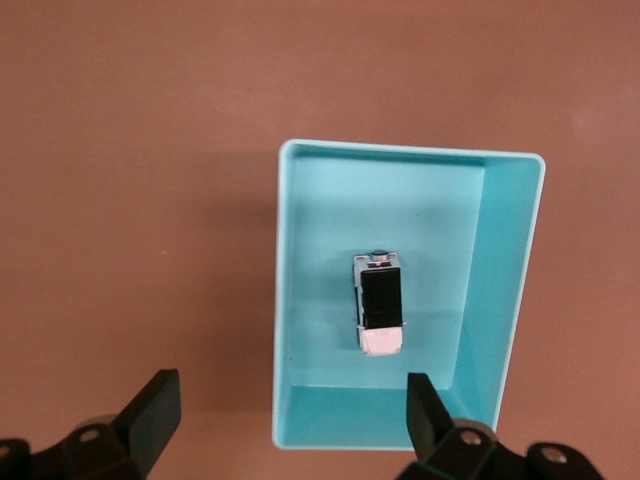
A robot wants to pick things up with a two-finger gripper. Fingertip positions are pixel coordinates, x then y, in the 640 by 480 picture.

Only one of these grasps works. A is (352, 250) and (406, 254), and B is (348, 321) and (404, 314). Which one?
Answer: B

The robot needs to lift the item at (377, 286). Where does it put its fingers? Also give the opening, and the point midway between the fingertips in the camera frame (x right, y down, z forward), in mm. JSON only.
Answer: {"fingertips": [[348, 306], [405, 299]], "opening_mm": 67, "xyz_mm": [64, 72, 455]}

